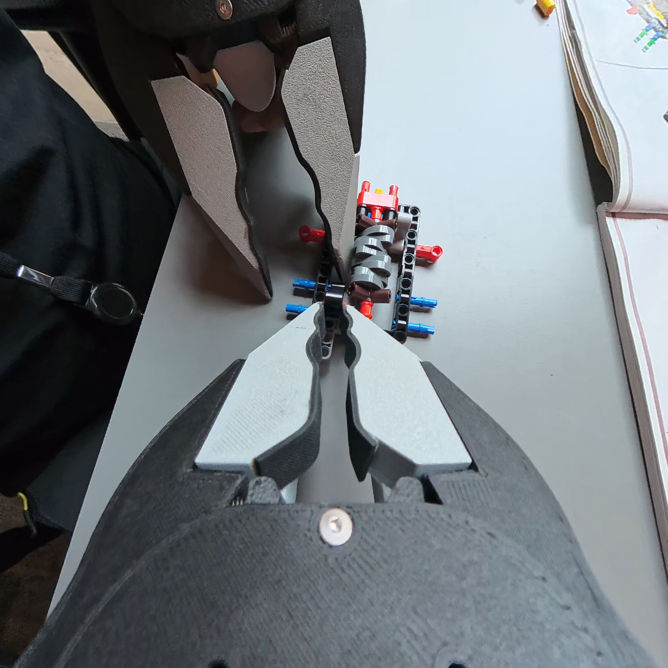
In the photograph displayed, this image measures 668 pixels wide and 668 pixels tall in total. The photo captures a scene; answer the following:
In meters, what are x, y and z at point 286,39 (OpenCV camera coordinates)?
(-0.019, -0.119, 0.113)

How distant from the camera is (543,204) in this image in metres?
0.184

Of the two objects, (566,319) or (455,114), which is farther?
(455,114)

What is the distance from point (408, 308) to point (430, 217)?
2.75 inches

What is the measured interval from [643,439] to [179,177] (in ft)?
0.872

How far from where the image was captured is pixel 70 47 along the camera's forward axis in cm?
29.5

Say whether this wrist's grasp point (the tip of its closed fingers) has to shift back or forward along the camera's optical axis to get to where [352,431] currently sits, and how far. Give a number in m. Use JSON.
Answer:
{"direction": "back", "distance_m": 0.076}

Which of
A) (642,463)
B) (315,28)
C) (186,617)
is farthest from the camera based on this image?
(642,463)

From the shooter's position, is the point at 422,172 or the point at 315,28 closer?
the point at 315,28

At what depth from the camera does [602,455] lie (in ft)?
0.486

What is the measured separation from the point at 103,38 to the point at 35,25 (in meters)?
0.309

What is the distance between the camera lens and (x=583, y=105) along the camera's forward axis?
19.7cm

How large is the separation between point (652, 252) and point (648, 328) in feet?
0.162

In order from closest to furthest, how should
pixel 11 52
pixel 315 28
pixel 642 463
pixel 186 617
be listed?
1. pixel 186 617
2. pixel 315 28
3. pixel 642 463
4. pixel 11 52

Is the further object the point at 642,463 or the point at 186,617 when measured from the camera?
the point at 642,463

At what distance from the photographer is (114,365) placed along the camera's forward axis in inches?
9.19

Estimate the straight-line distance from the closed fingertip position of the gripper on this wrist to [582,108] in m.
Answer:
0.231

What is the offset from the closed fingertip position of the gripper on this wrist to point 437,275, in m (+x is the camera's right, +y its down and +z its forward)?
(0.065, -0.023, 0.022)

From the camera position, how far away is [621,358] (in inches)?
6.31

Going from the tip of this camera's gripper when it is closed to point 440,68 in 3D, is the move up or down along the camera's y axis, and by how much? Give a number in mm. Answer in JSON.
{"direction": "up", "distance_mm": 188}

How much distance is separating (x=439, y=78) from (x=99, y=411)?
391 millimetres

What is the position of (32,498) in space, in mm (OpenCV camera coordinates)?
(-269, 146, 250)

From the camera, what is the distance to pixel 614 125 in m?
0.176

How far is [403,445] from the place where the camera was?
0.068 metres

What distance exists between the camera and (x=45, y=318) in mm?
179

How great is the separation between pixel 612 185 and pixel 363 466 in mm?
250

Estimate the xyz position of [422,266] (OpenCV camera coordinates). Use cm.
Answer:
(5.5, -4.2, 17.6)
